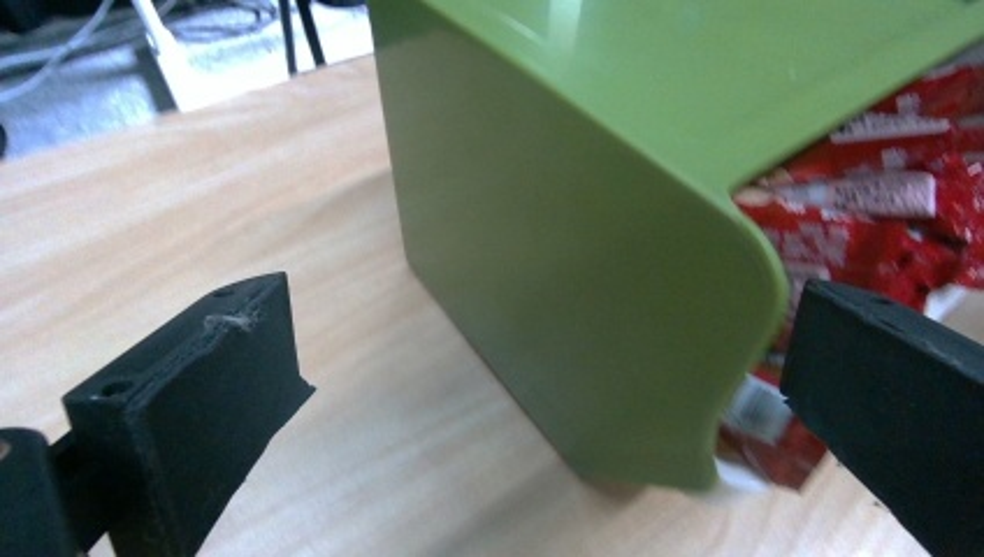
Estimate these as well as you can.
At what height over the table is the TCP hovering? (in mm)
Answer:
86 mm
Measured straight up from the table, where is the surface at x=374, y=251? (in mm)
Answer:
0 mm
